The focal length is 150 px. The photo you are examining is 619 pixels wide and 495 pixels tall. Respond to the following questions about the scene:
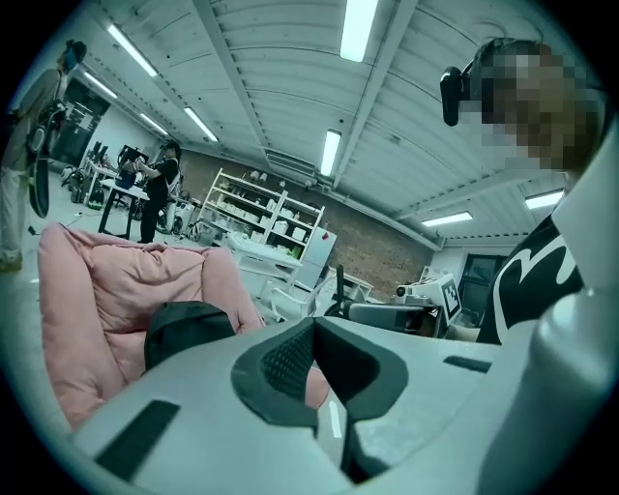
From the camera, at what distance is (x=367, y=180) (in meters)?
3.069

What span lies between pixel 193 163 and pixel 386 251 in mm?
6877

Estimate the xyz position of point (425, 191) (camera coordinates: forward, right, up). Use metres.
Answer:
(2.438, 2.322, 1.120)

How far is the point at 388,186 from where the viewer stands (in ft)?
9.509

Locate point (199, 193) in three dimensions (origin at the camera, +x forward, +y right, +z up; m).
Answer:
(3.764, -3.466, 1.649)

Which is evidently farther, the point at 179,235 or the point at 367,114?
the point at 179,235

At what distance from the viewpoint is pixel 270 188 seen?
358.6cm

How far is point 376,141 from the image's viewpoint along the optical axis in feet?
6.292

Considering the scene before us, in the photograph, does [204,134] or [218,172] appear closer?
[204,134]

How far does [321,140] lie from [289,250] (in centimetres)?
253.4

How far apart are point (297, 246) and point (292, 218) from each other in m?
0.673

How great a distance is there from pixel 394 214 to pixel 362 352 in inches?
178.18

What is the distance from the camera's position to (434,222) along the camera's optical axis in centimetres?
260.9

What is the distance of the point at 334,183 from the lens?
3.576m

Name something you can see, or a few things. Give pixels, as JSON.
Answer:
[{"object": "backpack", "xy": [184, 329]}]

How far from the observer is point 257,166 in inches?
153.32

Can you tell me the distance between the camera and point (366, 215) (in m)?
4.001
